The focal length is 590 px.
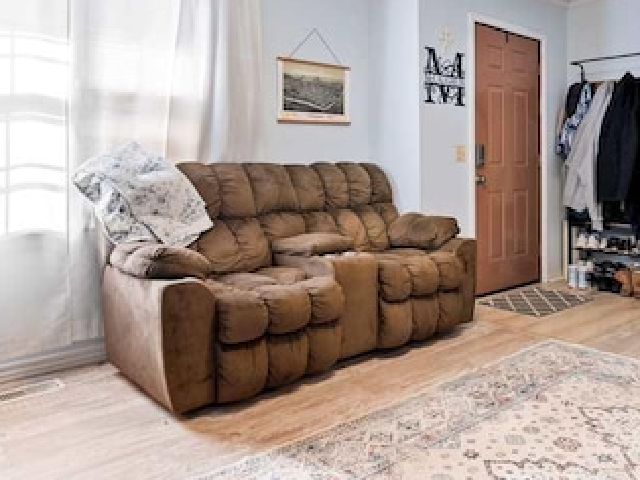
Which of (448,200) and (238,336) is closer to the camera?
(238,336)

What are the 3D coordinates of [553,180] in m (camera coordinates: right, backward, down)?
(2.02, -4.94, -0.52)

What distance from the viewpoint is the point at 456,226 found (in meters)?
3.58

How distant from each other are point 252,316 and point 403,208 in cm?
183

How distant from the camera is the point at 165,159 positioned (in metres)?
3.16

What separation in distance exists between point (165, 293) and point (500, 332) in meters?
1.99

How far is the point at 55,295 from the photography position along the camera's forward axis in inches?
120

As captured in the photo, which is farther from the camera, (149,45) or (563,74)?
(563,74)

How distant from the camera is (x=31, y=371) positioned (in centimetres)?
307

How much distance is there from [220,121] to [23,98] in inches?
39.4

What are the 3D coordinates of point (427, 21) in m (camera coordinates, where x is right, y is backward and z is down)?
(0.74, -3.86, -1.49)

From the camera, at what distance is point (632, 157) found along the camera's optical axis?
4119 millimetres

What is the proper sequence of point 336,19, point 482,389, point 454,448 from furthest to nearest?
point 336,19, point 482,389, point 454,448

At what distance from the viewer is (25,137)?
9.44ft

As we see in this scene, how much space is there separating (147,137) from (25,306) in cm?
100

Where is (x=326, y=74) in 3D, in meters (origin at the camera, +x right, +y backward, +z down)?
(0.05, -3.95, -1.14)

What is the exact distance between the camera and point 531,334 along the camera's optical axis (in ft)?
11.2

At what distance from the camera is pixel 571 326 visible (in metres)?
3.58

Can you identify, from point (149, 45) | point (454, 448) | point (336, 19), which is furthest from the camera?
point (336, 19)

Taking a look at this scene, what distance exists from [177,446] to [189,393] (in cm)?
23

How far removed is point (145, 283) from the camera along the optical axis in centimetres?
256

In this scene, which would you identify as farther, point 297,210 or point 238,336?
point 297,210

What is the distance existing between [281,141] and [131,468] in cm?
220
